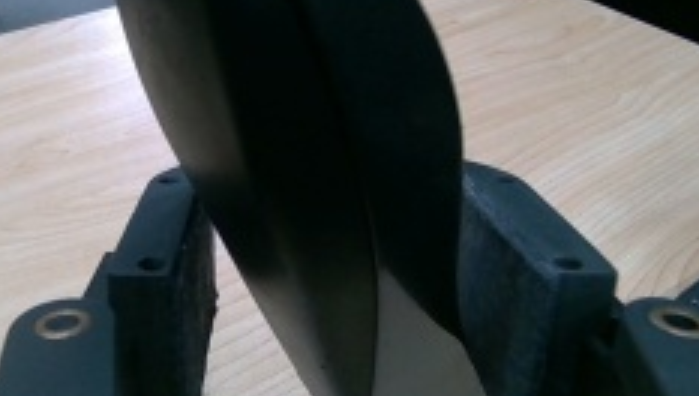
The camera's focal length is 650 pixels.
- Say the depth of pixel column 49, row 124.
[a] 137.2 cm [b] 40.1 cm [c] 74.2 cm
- [b] 40.1 cm
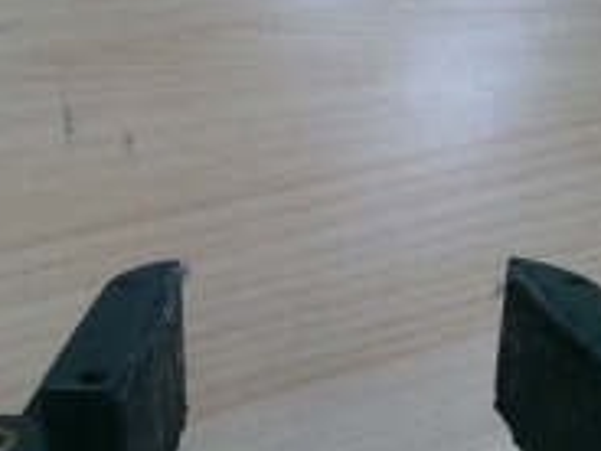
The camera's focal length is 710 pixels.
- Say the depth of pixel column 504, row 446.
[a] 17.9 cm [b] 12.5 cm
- [a] 17.9 cm
